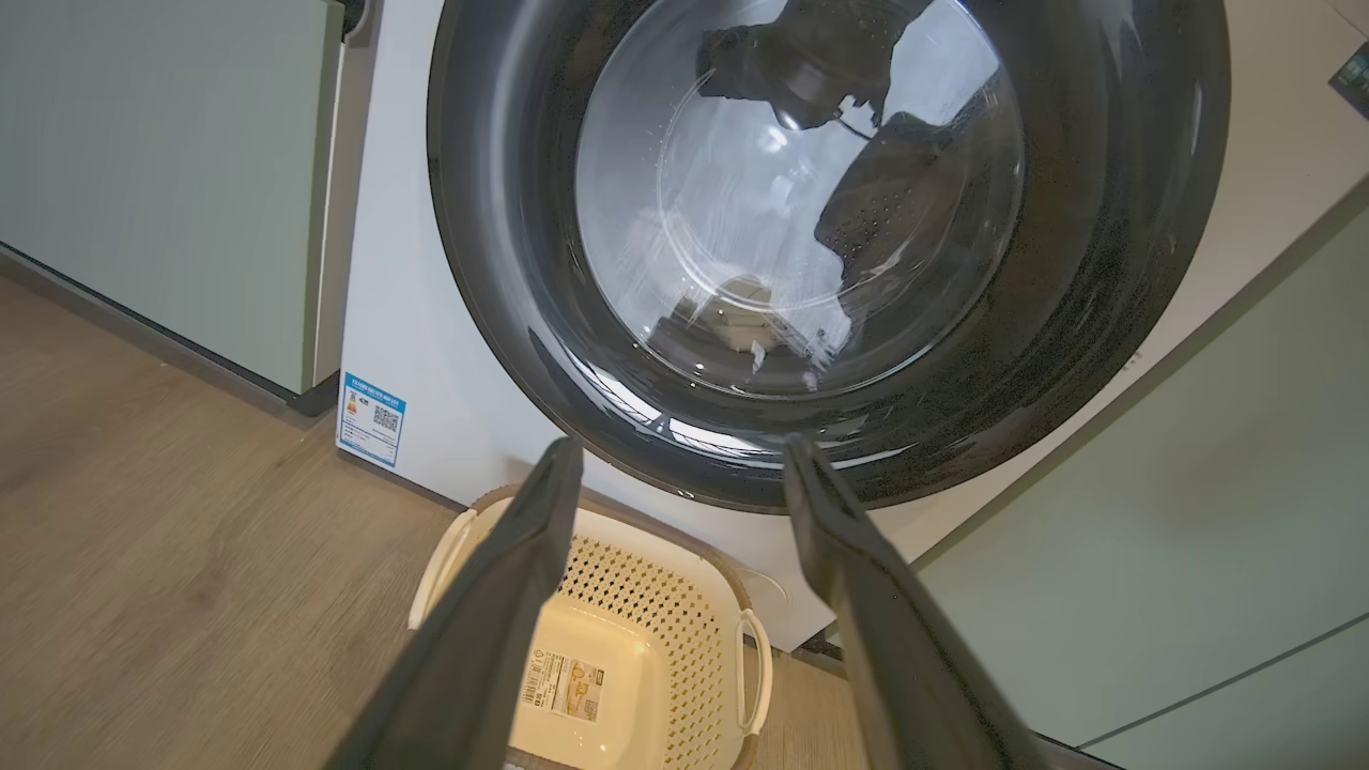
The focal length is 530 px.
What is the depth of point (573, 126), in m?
0.36
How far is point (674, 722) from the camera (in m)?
0.52
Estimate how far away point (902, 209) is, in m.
0.37
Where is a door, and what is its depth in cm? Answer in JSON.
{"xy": [504, 268], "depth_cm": 39.8}
